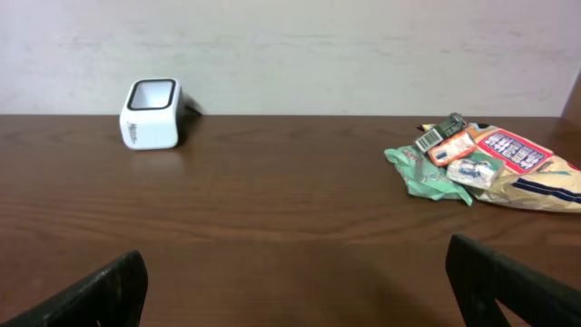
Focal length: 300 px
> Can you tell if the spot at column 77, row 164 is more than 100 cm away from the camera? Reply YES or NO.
NO.
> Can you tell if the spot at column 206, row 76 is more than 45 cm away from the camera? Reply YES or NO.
YES.
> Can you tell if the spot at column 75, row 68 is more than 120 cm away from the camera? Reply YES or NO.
NO.
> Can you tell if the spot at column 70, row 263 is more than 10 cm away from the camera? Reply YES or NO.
YES.
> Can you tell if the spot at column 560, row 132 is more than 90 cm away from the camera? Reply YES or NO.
NO.
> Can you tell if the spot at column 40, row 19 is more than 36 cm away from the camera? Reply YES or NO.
YES.
